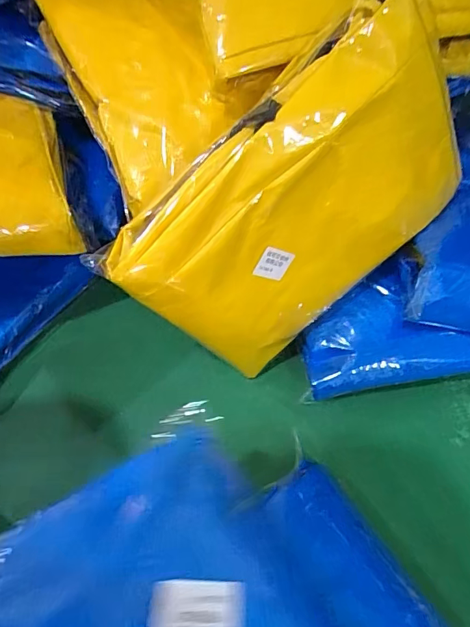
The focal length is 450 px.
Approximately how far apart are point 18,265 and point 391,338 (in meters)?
0.47

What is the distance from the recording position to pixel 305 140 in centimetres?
35.4

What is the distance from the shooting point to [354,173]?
39.4cm

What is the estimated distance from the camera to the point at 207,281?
391 millimetres

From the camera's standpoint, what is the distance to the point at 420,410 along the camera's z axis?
0.52m

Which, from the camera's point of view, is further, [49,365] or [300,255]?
[49,365]

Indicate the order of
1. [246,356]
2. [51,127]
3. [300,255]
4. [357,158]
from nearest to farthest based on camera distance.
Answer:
[357,158] < [300,255] < [246,356] < [51,127]

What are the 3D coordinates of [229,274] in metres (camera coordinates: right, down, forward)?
(-0.005, -0.035, 0.398)

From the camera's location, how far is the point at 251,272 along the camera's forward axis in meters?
0.41

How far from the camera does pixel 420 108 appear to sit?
0.38m

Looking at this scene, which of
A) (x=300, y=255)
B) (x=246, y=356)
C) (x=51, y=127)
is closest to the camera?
(x=300, y=255)

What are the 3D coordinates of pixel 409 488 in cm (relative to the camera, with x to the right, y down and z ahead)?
(18.7, 18.8, 47.7)

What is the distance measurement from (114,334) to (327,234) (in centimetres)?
31.8

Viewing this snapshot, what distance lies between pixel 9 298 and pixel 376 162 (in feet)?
1.58

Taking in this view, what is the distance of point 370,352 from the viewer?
0.51 metres

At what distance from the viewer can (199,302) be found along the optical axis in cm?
40.1

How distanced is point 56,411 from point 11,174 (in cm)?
27.1

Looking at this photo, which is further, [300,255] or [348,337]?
[348,337]

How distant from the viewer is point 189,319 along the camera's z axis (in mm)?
412

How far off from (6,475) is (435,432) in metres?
0.49

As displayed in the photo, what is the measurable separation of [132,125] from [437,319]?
37.7cm

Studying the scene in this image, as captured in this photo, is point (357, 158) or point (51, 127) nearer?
point (357, 158)

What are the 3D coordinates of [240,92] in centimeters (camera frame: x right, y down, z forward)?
(0.6, -20.3, 41.1)
